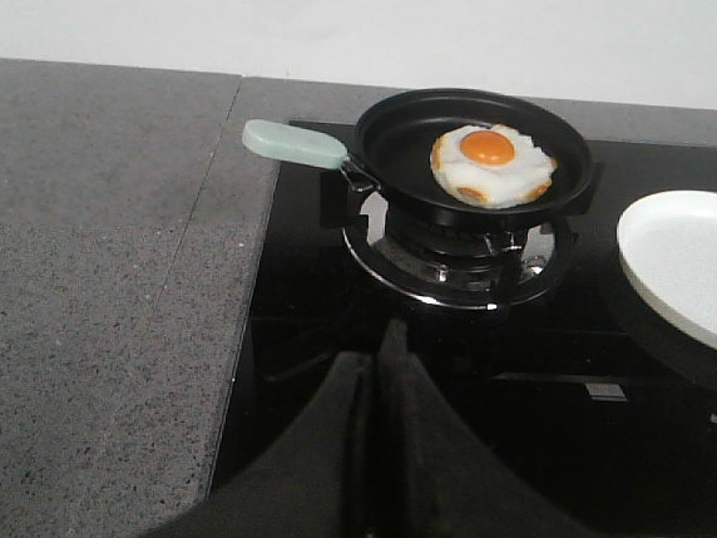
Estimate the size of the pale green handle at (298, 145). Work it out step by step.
Real size ≈ 6.3 cm
Opposite edges: (244, 133), (347, 156)
Size in the image = √((347 − 244)² + (156 − 133)²) = 106 px
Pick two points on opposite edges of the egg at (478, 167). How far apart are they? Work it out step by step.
Real size ≈ 9.2 cm
Opposite edges: (431, 169), (556, 164)
Size in the image = √((556 − 431)² + (169 − 164)²) = 125 px
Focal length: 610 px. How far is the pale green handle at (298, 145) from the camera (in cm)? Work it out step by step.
Depth = focal length × real size ÷ size in the image = 610 × 6.3 ÷ 106 = 36.3 cm
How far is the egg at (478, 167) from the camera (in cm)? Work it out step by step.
Depth = focal length × real size ÷ size in the image = 610 × 9.2 ÷ 125 = 44.9 cm
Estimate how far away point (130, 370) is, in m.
0.365
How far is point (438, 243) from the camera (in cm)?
42.8
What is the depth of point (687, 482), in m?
0.335
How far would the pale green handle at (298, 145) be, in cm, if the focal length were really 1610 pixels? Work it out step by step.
Depth = focal length × real size ÷ size in the image = 1610 × 6.3 ÷ 106 = 95.7 cm
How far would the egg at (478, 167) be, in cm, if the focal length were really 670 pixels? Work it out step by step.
Depth = focal length × real size ÷ size in the image = 670 × 9.2 ÷ 125 = 49.3 cm
